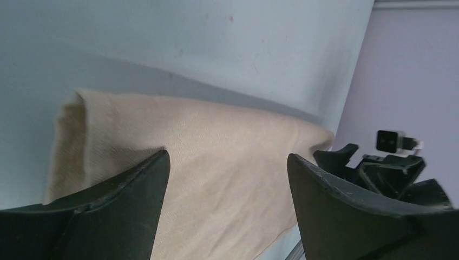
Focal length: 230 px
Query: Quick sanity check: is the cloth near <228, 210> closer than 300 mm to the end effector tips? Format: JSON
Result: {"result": true}
